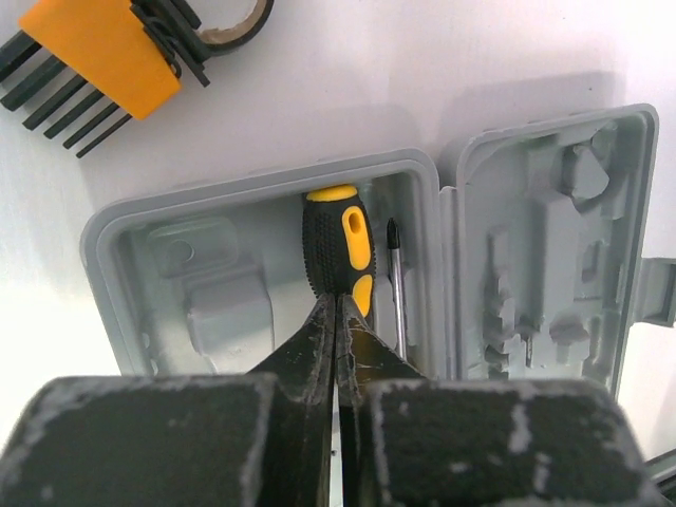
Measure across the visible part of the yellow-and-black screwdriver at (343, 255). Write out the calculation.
True span ≈ 2.5 cm
Edges: (305, 259), (374, 253)
Span in the image = sqrt((374 - 305)^2 + (259 - 253)^2) = 69 px
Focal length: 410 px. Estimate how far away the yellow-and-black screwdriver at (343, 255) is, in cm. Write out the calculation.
Distance from the camera = focal length * true span / span in the image = 410 * 2.5 / 69 = 14.9 cm
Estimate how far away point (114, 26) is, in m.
0.107
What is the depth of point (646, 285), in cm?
26.0
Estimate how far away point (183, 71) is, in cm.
13.1
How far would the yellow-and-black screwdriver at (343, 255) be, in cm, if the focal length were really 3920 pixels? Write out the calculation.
Distance from the camera = focal length * true span / span in the image = 3920 * 2.5 / 69 = 142.0 cm
